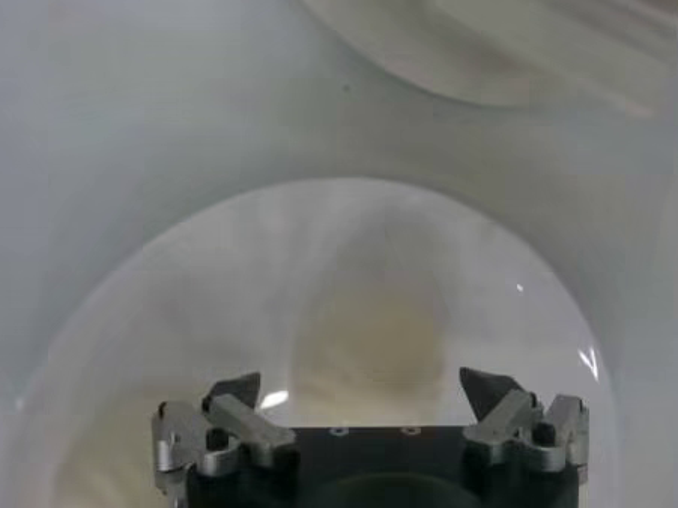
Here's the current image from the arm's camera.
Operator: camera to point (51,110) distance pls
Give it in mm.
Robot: 227mm.
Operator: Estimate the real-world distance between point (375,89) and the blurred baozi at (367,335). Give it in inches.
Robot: 5.1in.
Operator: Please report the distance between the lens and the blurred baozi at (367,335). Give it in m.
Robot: 0.257m.
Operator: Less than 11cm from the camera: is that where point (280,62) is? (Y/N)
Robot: N.
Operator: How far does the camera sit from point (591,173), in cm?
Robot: 30.0cm.
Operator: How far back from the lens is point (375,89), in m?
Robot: 0.266m.
